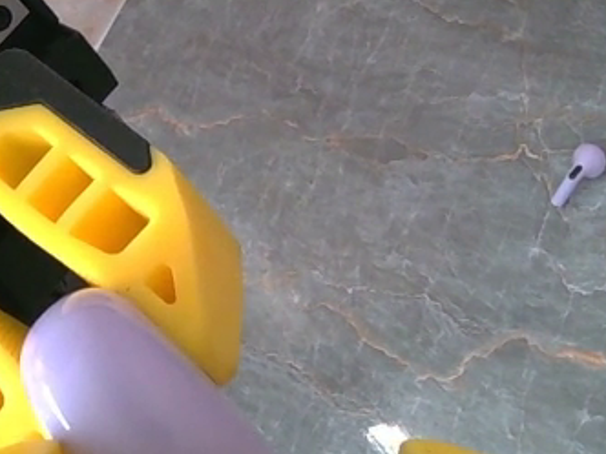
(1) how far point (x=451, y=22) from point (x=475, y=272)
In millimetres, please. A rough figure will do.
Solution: 150
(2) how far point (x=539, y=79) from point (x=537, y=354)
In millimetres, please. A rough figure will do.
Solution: 141
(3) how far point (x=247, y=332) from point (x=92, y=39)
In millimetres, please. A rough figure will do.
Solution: 455
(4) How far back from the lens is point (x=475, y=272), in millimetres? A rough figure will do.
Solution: 374
